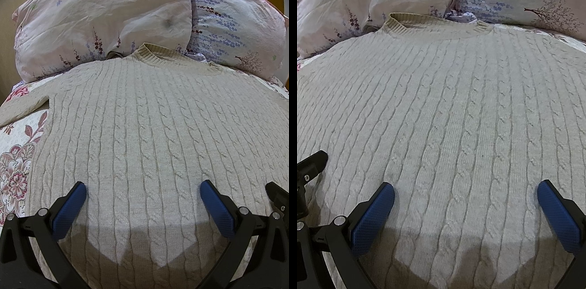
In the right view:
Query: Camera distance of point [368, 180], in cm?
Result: 13.2
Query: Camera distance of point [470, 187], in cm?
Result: 11.9
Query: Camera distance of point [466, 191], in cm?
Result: 11.8
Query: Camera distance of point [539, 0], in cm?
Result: 19.7
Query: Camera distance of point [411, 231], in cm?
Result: 10.9
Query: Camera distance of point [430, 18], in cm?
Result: 28.6
